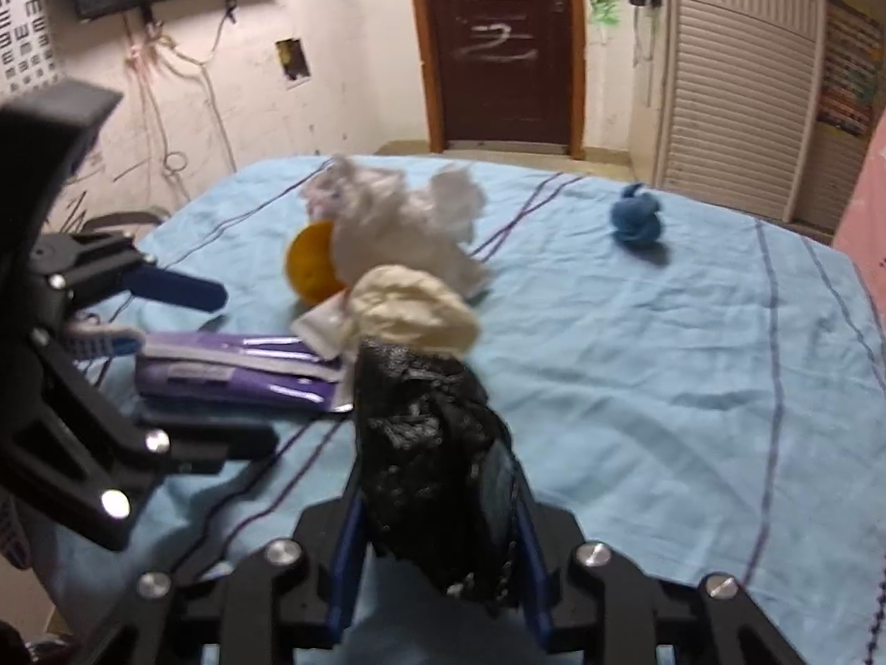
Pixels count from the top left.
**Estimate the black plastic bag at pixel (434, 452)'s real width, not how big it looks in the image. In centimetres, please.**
3.6

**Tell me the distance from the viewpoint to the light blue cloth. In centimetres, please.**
17.0

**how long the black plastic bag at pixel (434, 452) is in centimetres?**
5.9

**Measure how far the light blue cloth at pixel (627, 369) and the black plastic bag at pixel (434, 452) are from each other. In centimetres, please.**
11.3

